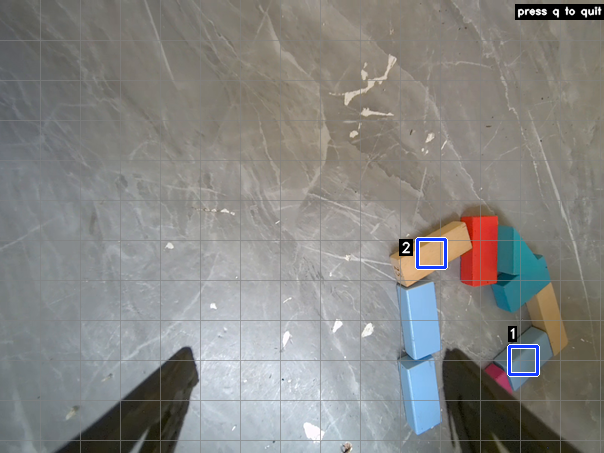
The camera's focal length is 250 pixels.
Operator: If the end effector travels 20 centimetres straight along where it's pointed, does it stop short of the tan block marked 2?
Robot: no
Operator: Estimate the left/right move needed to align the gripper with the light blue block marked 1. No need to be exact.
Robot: 21 centimetres right
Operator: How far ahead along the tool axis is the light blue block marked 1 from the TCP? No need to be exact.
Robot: ~11 centimetres
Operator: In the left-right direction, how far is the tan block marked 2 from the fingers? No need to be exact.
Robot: 10 centimetres right
